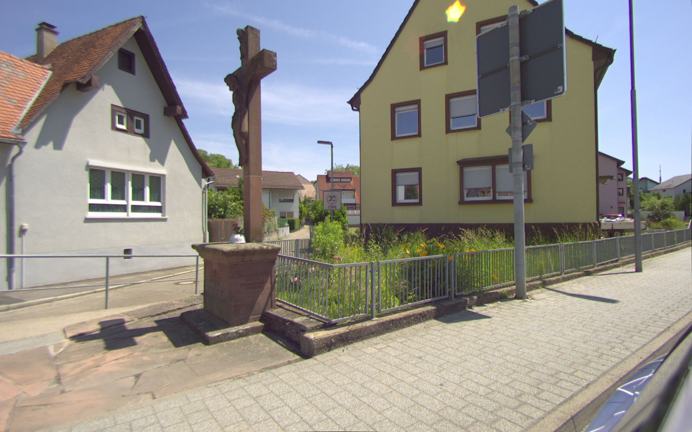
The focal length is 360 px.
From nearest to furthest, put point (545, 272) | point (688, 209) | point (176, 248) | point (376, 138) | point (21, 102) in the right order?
point (545, 272) < point (21, 102) < point (176, 248) < point (376, 138) < point (688, 209)

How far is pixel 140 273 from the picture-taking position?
1321 cm

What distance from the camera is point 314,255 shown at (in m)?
8.73

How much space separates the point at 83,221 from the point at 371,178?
36.4ft

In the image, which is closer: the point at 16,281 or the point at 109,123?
the point at 16,281

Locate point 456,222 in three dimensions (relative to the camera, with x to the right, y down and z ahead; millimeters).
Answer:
(4659, 403, 14539)

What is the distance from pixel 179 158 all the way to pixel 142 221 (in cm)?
309

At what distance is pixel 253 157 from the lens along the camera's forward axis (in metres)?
4.83

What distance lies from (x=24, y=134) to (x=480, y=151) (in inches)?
598

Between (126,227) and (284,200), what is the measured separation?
150 feet

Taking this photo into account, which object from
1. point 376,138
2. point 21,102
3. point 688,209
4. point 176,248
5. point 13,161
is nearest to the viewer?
point 13,161

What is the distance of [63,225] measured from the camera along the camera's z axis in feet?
37.1

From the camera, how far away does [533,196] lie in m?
13.1

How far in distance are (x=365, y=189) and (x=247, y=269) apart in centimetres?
625

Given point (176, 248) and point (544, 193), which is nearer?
point (544, 193)

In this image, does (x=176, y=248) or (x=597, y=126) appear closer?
(x=597, y=126)

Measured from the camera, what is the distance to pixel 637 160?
8.96 m

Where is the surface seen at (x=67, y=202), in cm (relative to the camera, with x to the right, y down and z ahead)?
(-873, -30, 1140)

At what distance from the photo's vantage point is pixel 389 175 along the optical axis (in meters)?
16.0

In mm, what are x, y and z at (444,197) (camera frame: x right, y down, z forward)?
(4287, -584, 14832)

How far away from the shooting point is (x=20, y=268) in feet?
33.7

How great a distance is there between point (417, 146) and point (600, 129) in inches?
253

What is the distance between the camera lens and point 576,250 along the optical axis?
8.06m
